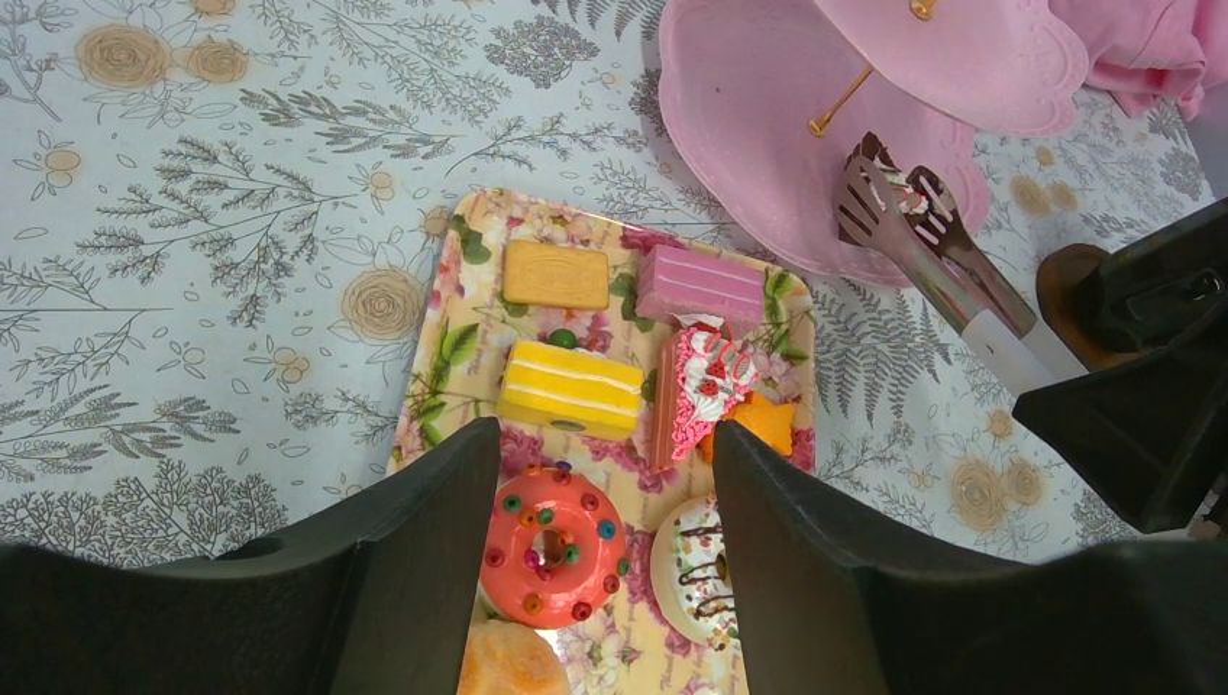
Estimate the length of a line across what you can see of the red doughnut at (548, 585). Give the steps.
True size ≈ 6.4 cm
Edges: (542, 627), (573, 472)
Size in pixels = √((573 - 542)² + (627 - 472)²) = 158 px
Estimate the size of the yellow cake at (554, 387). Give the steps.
True size ≈ 6.5 cm
Edges: (504, 376), (639, 407)
Size in pixels = √((639 - 504)² + (407 - 376)²) = 139 px
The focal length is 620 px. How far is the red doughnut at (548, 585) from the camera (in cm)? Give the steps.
Distance = focal length · true size / size in pixels = 620 · 6.4 / 158 = 25.1 cm
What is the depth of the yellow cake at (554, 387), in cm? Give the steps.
Distance = focal length · true size / size in pixels = 620 · 6.5 / 139 = 29.0 cm
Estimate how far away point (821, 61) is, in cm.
46.3
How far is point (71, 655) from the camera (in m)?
0.037
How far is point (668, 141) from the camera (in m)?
0.400
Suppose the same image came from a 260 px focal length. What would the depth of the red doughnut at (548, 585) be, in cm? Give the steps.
Distance = focal length · true size / size in pixels = 260 · 6.4 / 158 = 10.5 cm
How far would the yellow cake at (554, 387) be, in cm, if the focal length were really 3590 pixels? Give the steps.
Distance = focal length · true size / size in pixels = 3590 · 6.5 / 139 = 167.9 cm
